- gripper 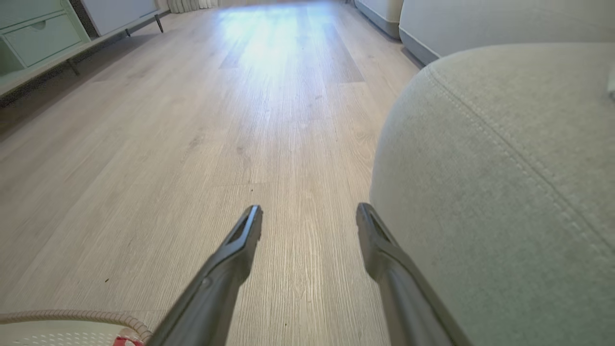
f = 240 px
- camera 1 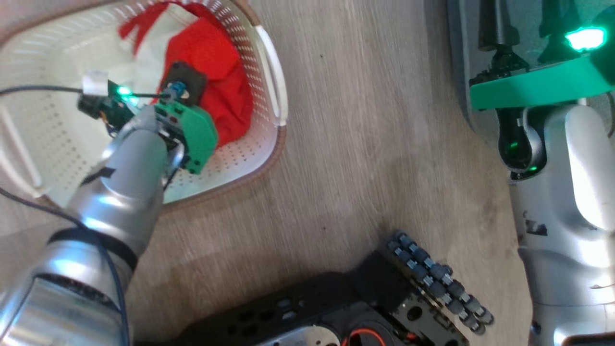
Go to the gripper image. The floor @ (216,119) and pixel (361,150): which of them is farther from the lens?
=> the floor @ (216,119)
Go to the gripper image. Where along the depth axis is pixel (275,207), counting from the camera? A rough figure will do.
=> 58 centimetres
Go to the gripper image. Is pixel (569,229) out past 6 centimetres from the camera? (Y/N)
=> Y
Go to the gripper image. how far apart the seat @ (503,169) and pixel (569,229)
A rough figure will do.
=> 5 centimetres
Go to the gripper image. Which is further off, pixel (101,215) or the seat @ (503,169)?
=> pixel (101,215)
